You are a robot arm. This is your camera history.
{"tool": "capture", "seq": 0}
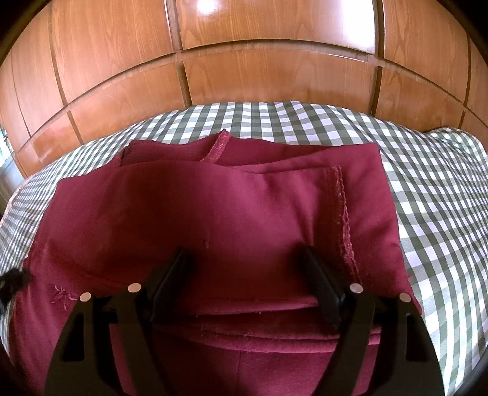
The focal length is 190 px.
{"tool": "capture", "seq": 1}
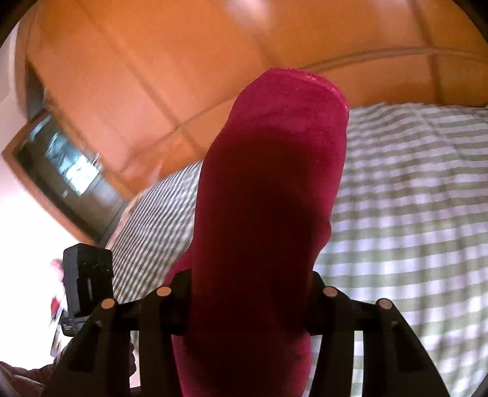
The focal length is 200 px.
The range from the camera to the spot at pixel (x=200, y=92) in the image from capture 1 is 53.2 cm.
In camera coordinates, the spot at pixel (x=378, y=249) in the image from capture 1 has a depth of 18.3 cm.
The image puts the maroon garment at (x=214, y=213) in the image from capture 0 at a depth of 12.5 cm.
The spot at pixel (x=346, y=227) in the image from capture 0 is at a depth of 10.9 cm.
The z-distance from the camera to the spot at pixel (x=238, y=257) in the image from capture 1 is 8.3 cm.
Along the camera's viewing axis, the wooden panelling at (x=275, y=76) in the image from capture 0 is 29.4 cm out.
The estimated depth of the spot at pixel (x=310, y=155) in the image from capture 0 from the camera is 15.1 cm.
